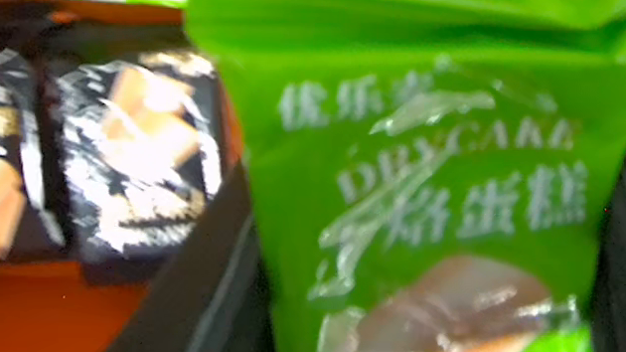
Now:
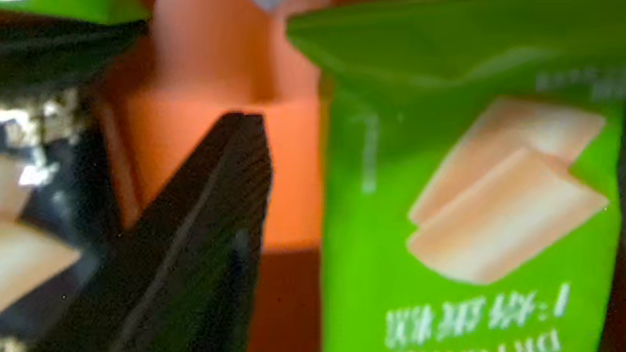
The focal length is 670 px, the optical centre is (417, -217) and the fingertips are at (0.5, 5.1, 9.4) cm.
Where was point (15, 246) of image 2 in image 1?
[176, 131]
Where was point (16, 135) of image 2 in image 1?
[178, 70]
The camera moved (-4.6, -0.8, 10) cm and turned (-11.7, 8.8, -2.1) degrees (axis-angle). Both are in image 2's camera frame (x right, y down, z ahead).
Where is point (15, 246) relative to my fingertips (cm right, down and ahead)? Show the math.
Match in image 1: (176, 131)
Lens distortion: small
Corrected for the turn = (176, 131) rotated by (11.7, -8.8, 2.1) degrees = (67, -22)
Disparity in y = -22 - 246 = -268 px
Pixels from centre = -22 - (-217) = 195 px
Depth = (focal length · move down - pixels from centre · move ahead) / disparity = (670 · (-0.8) - 195 · 10) / (-268) = (-536 - 1950) / (-268) = -2486 / (-268) = 9.3 cm
Right of the camera ≈ -5.6 cm
Down from the camera ≈ 6.0 cm
From the fingertips = (right, down, depth) - fingertips = (-5.6, 6.0, 9.3) - (0.5, 5.1, 9.4) = (-6.1, 0.9, -0.1) cm
Would closing now pinch that exact spot? no
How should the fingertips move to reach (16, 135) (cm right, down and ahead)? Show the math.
Match in image 1: (178, 70)
Lens distortion: small, but non-square pixels can throw off triangulation
Depth ≈ 8.5 cm
Right of the camera ≈ -5.1 cm
Down from the camera ≈ 4.2 cm
From the fingertips = (right, down, depth) - fingertips = (-5.1, 4.2, 8.5) - (0.5, 5.1, 9.4) = (-5.6, -0.9, -0.9) cm
Would closing now pinch that exact spot? no
